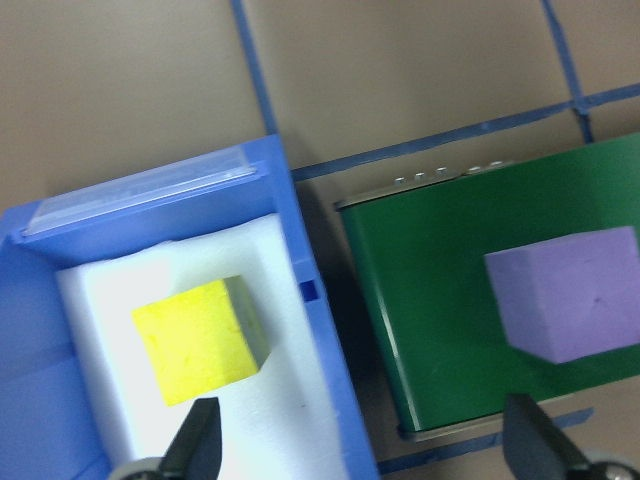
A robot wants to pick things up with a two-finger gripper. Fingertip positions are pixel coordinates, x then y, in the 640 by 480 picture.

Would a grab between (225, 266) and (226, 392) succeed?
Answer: Yes

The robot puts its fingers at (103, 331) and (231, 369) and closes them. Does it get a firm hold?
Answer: No

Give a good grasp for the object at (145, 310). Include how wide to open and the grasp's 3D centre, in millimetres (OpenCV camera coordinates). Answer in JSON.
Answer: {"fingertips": [[193, 404], [223, 267]], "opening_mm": 90, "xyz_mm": [-75, 62, 300]}

